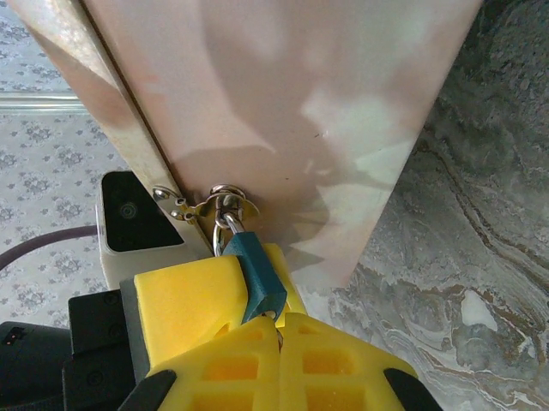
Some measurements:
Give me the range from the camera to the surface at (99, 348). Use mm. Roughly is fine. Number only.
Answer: 137
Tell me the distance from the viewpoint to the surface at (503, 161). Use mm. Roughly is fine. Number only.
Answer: 139
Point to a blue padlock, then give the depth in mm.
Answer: (258, 276), 95 millimetres
